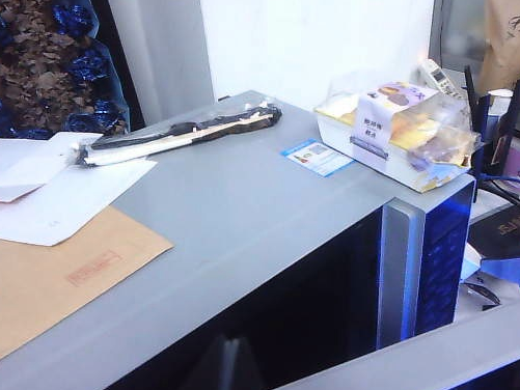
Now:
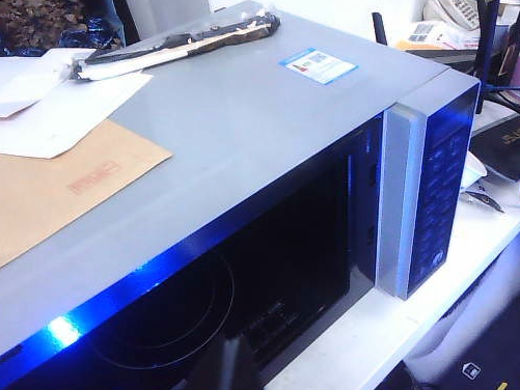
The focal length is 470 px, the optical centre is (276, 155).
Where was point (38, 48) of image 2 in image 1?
[44, 128]
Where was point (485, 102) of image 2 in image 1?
[479, 190]
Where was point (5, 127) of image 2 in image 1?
[7, 211]
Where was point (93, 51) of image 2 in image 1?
[100, 136]
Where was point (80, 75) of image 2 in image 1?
[86, 160]
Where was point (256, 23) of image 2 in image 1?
[259, 114]
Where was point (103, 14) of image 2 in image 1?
[110, 96]
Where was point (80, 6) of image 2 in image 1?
[89, 90]
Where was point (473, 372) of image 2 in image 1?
out of view
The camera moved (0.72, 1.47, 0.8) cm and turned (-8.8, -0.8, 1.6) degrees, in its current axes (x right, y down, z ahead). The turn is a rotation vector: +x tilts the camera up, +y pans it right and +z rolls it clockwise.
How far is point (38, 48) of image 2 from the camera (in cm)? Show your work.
Match in image 1: (44, 128)
Lens distortion: small
Without the rotation = (44, 128) rotated by (8.8, 0.8, -1.6) degrees = (46, 61)
Shift in y = 61 - 48 = 13 px
Pixels from centre = 61 - 155 = -94 px
Depth = (focal length · move down - pixels from centre · move ahead) / shift = (470 · 1.47 - (-94) · 0.8) / 13 = (690.9 - (-75.2)) / 13 = 766.1 / 13 = 58.9 cm
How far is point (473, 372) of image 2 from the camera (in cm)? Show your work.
Match in image 1: out of view, so can't triangulate
Depth by eye ≈ 72.2 cm
